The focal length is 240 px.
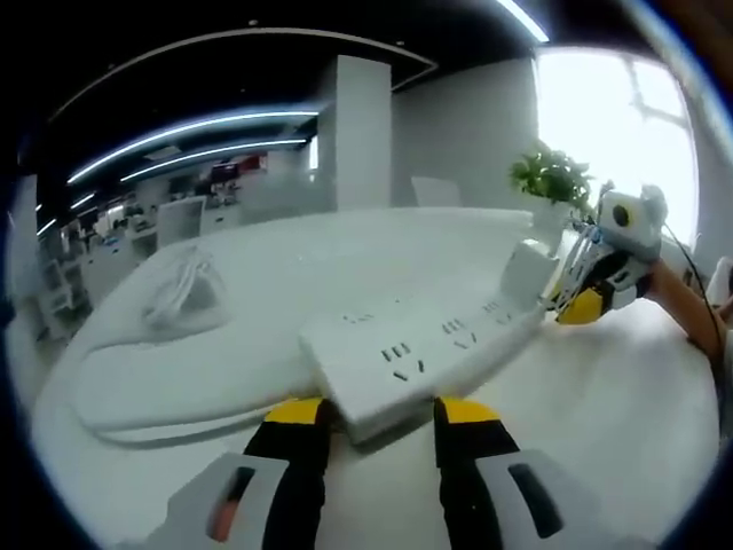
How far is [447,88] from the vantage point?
1928mm

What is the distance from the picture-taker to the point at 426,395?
10.4 cm

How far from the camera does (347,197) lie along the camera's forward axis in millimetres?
2482

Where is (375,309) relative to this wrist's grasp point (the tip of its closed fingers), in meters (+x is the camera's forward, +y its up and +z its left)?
(0.024, 0.036, -0.002)

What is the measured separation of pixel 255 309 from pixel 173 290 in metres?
0.108

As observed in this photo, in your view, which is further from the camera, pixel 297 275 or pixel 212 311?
pixel 297 275

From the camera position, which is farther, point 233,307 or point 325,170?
point 325,170

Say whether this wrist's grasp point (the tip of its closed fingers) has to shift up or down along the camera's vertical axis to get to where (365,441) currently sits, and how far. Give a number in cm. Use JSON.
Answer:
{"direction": "down", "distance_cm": 2.3}

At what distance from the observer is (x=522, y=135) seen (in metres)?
1.583

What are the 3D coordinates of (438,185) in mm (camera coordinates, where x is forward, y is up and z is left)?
(1348, 605, -373)

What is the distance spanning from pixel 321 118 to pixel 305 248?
266.2 cm

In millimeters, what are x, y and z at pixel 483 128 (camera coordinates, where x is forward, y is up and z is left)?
(1845, 1521, -1046)

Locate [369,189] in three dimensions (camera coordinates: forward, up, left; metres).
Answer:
(2.558, 1.063, 0.069)

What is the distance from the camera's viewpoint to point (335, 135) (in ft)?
6.941

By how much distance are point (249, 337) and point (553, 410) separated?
0.213m

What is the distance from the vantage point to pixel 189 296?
20.6 cm

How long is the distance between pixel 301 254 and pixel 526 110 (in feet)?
7.793

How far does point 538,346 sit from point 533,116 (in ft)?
7.711

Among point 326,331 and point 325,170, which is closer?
point 326,331

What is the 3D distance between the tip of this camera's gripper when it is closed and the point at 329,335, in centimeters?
3.3

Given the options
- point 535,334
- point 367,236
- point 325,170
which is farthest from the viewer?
point 325,170

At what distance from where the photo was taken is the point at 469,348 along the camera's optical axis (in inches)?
4.81

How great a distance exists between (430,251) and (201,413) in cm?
32.8

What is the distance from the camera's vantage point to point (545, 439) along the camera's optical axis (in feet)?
0.285

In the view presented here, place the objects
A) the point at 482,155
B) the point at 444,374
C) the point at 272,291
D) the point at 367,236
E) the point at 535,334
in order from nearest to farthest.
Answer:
the point at 444,374
the point at 535,334
the point at 272,291
the point at 367,236
the point at 482,155

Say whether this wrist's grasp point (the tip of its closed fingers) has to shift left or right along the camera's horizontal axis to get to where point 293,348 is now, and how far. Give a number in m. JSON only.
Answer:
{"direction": "left", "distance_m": 0.053}

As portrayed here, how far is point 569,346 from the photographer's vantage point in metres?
0.150
